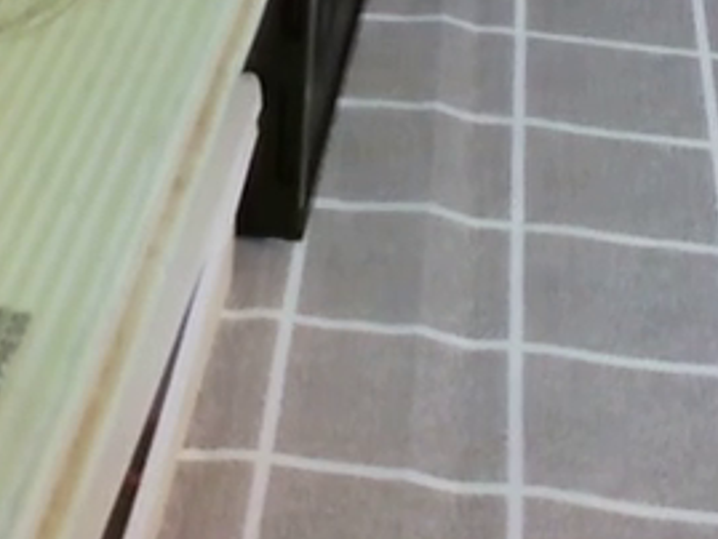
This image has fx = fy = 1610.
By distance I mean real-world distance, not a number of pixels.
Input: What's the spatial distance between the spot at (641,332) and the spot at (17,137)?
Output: about 17.8 centimetres
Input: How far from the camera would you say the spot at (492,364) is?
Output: about 34.2 centimetres
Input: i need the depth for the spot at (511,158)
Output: about 39.3 centimetres
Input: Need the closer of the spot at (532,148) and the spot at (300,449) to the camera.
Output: the spot at (300,449)
